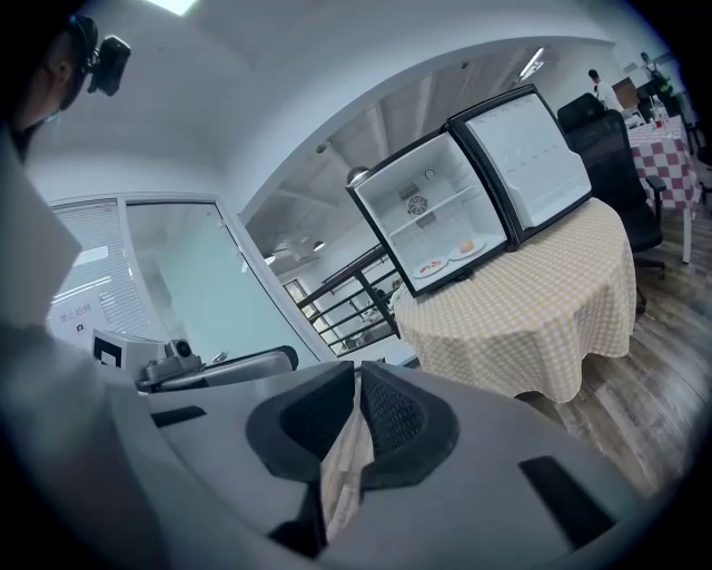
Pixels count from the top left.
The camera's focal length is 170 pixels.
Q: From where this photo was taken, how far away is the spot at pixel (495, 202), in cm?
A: 43.3 cm or so.
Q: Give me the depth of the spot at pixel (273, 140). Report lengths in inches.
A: Roughly 50.1 in.
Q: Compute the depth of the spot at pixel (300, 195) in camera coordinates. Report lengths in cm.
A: 369.2 cm from the camera.
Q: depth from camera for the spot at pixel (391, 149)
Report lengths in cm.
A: The spot at pixel (391, 149) sits about 370.2 cm away.
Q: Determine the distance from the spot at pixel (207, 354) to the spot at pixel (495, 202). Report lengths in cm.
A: About 177.6 cm, straight-line.
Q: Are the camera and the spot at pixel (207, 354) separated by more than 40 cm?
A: yes
